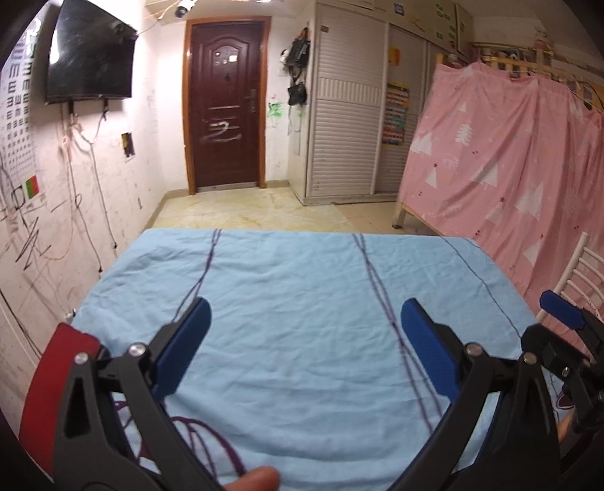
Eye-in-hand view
<question>Give the depth of the spot at pixel x=305, y=79 relative to the camera.</question>
<answer>1.67 meters</answer>
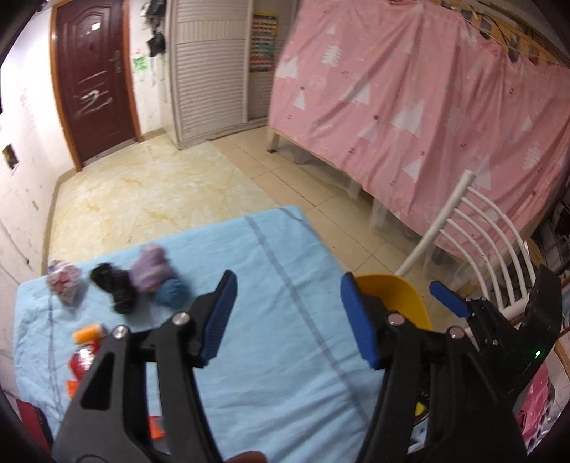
<question>Give the depth of the spot at pixel x=328, y=184 relative to the camera.</question>
<answer>1.67 meters</answer>
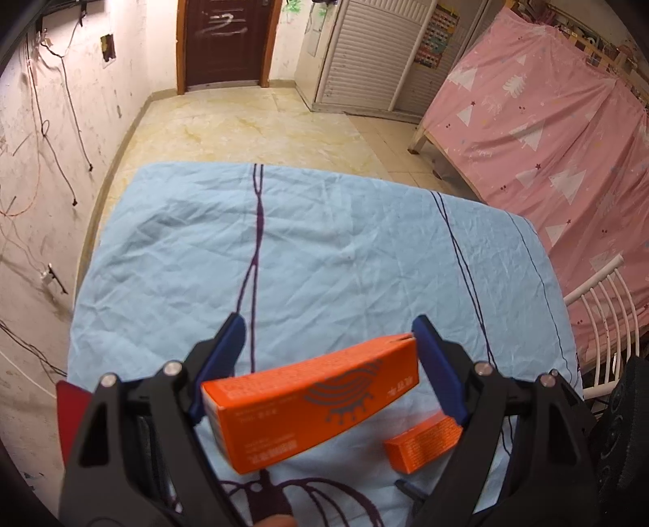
<question>Give the depth of the spot at pixel x=383, y=343 relative to the camera.</question>
<answer>0.11 meters</answer>
